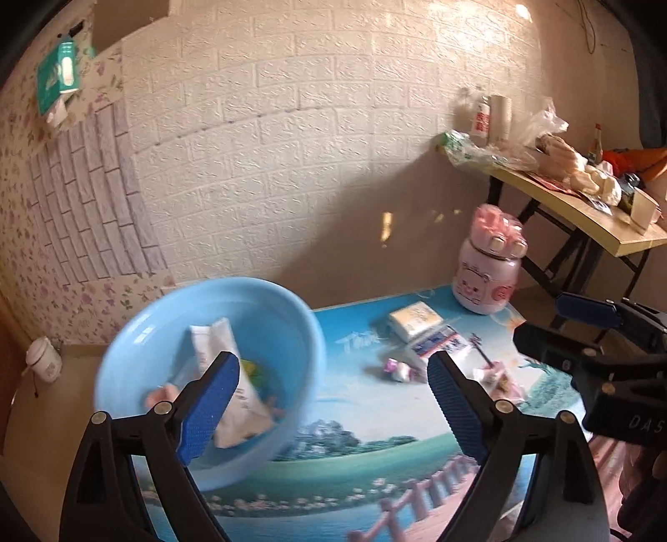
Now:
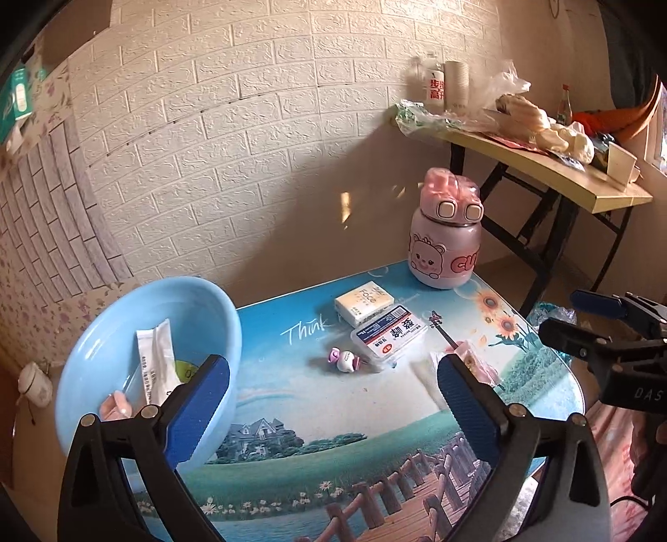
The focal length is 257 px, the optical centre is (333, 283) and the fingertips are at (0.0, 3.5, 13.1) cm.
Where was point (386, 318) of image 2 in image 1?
[437, 336]
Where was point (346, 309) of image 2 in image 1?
[401, 325]
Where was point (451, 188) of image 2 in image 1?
[500, 225]
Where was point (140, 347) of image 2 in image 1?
[196, 342]
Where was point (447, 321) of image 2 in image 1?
[485, 343]
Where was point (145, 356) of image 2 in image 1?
[203, 352]
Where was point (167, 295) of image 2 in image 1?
[231, 294]
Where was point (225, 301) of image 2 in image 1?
[300, 306]
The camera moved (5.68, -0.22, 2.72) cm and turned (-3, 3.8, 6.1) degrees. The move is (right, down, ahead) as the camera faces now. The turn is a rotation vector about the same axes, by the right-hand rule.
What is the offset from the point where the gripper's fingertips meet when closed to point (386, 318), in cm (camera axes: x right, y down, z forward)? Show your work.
In image 1: (437, 336)
Lens distortion: too large to triangulate
Estimated depth ≈ 28.8 cm
Right of the camera ≈ 6.1 cm
Down from the camera ≈ 4.1 cm
From the fingertips = (right, down, depth) - fingertips = (6.1, 4.1, 28.8) - (0.0, 3.5, 13.1) = (6.1, 0.6, 15.7) cm
Between the fingers? no
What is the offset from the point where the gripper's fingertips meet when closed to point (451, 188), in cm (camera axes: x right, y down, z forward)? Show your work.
In image 1: (500, 225)
Lens distortion: too large to triangulate
Estimated depth ≈ 27.6 cm
Right of the camera ≈ 14.5 cm
Down from the camera ≈ -11.6 cm
From the fingertips = (right, down, depth) - fingertips = (14.5, -11.6, 27.6) - (0.0, 3.5, 13.1) = (14.5, -15.1, 14.5) cm
Between the fingers? no
